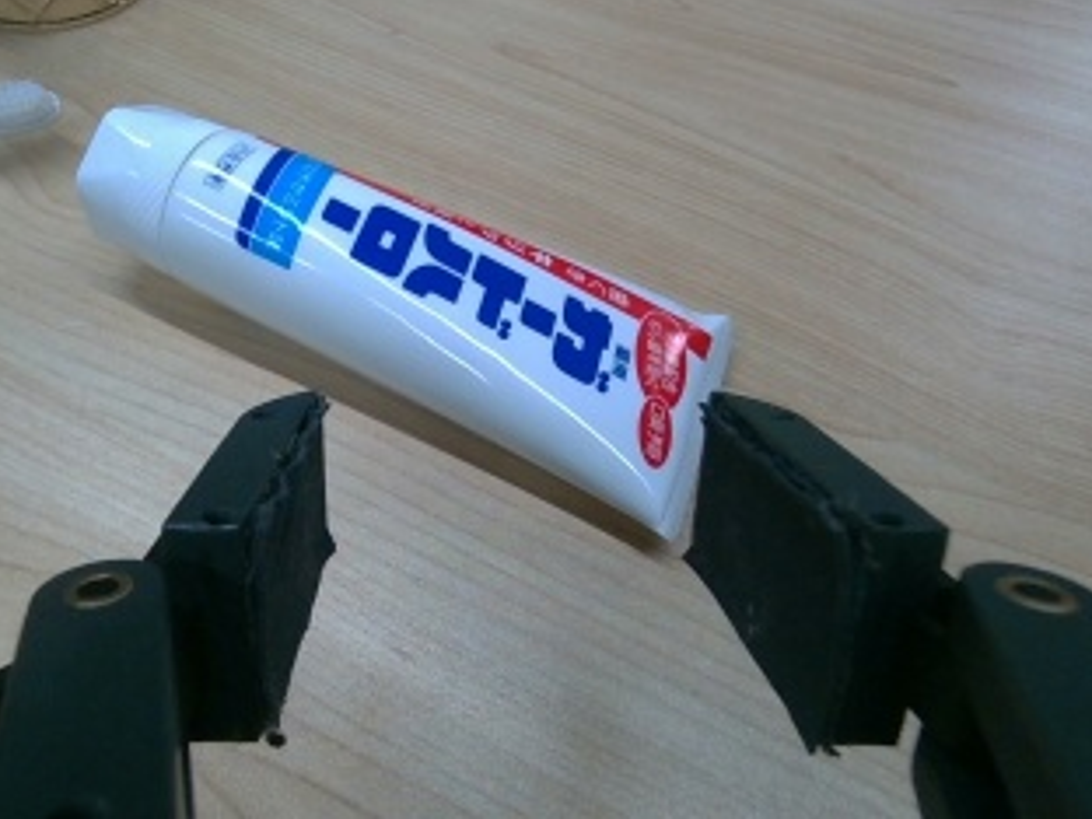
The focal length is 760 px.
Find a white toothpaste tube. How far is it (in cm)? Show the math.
Pixel: (554, 355)
Endpoints: (367, 375), (452, 214)
Size in pixels = √((452 − 367)² + (375 − 214)²) = 182 px
Physical size ≈ 4.1 cm
Distance from the camera = focal length × physical size ÷ size in pixels = 760 × 4.1 ÷ 182 = 17.1 cm
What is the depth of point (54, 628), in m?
0.061
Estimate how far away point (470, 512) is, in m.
0.165
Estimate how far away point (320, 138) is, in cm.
23.2
